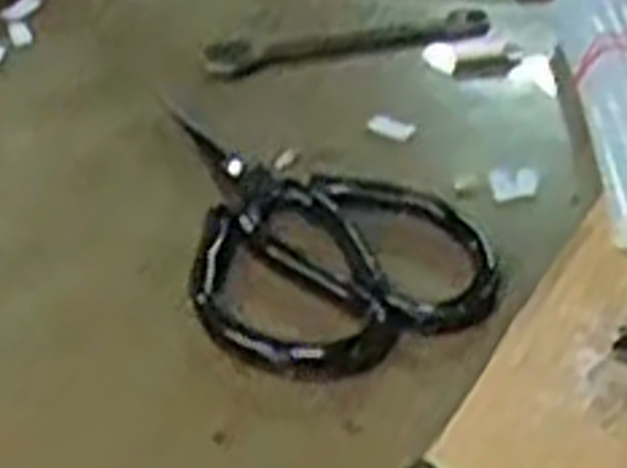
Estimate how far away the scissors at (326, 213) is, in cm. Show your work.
Opposite edges: (173, 110), (494, 310)
Physical span parallel to the image plane ≈ 13.8 cm
Span in the image = sqrt((494 - 173)^2 + (310 - 110)^2) = 378 px
Focal length ≈ 1650 px
Distance from the camera = focal length * physical span / span in the image = 1650 * 13.8 / 378 = 60.2 cm
